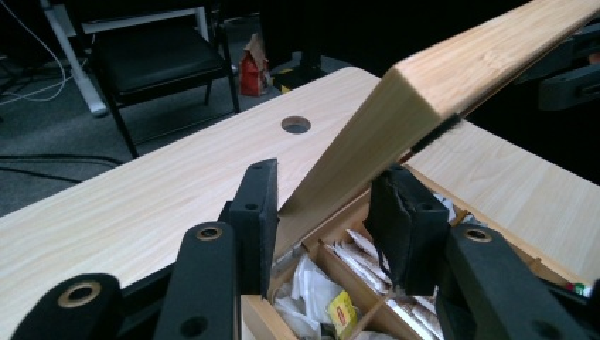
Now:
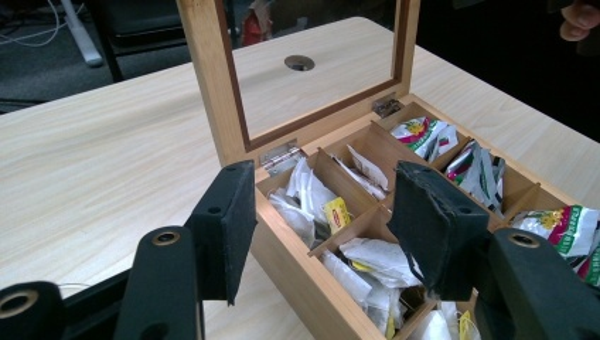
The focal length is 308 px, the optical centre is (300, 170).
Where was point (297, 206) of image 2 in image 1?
[302, 312]
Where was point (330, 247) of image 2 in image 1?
out of view
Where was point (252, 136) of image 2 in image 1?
hidden
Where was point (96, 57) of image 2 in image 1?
[101, 107]
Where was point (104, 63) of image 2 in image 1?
[108, 112]
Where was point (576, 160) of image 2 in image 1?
[577, 207]
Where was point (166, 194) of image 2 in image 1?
hidden
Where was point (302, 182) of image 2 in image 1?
[305, 281]
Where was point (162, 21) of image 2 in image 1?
[162, 75]
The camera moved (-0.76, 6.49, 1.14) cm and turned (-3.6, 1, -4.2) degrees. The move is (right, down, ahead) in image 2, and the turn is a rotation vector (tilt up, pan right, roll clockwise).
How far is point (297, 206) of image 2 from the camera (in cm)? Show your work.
Same point in image 1: (302, 312)
Lens distortion: small
Corrected for the turn = (302, 312) rotated by (3.6, -1, 4.2) degrees = (287, 289)
Shift in y = 289 - 206 = 83 px
Pixels from centre = 289 - 170 = 119 px
Depth = (focal length * move down - pixels from centre * move ahead) / shift = (308 * 6.49 - 119 * 1.14) / 83 = (1998.92 - 135.66) / 83 = 1863.26 / 83 = 22.4 cm
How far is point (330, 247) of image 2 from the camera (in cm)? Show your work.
Same point in image 1: out of view, so can't triangulate
Estimated depth ~ 21.5 cm
